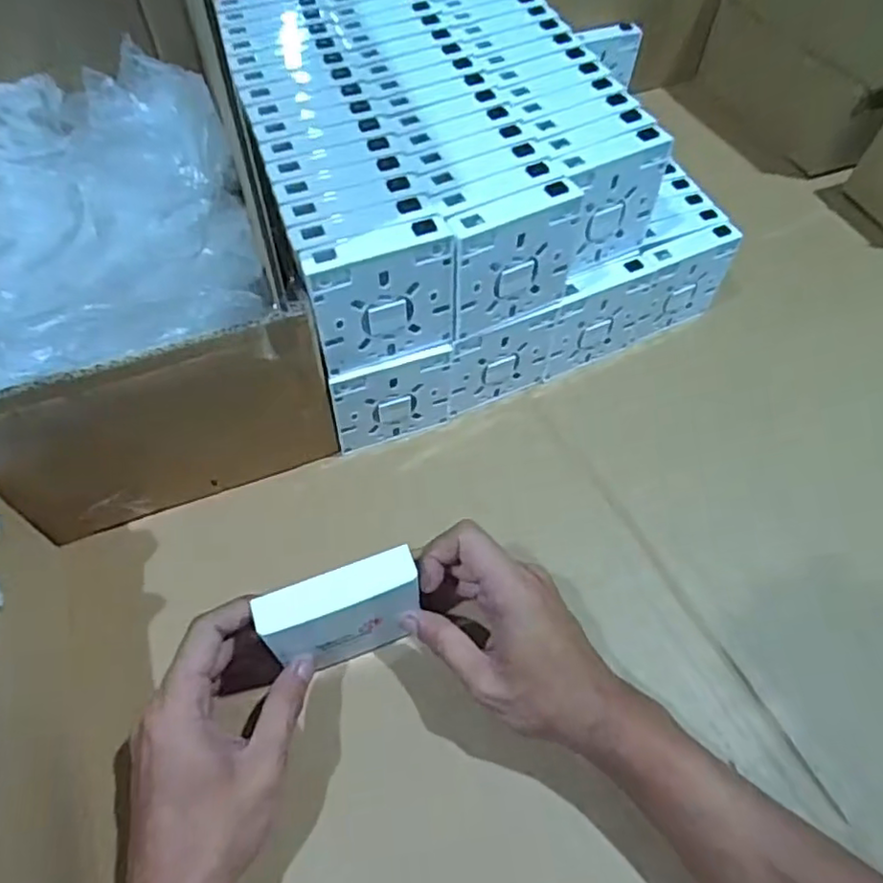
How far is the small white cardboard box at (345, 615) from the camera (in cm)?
34.9
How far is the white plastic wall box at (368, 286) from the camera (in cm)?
38.0
